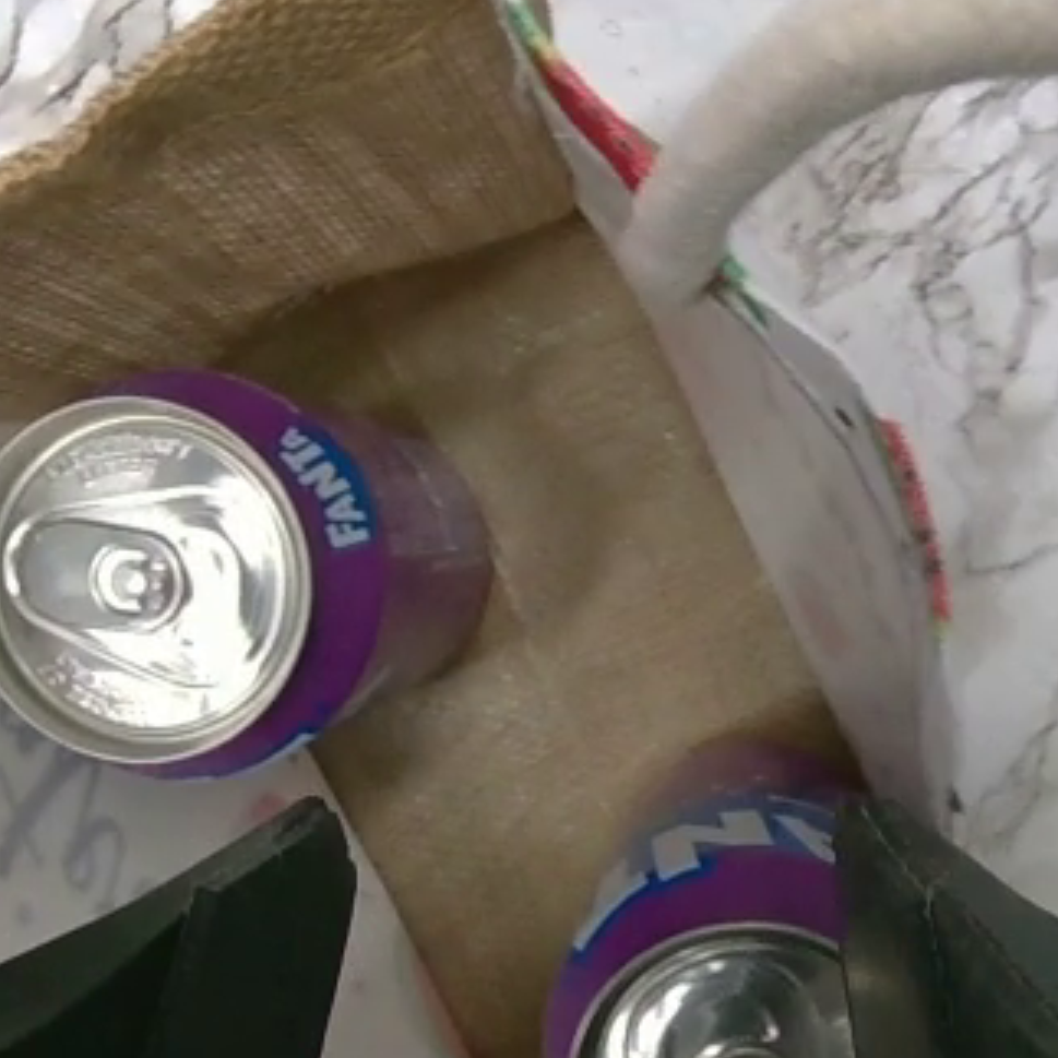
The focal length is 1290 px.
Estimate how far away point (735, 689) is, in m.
0.30
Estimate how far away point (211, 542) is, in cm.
18.7
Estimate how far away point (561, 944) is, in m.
0.31
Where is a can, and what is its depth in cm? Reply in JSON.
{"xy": [204, 565], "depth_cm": 18.8}
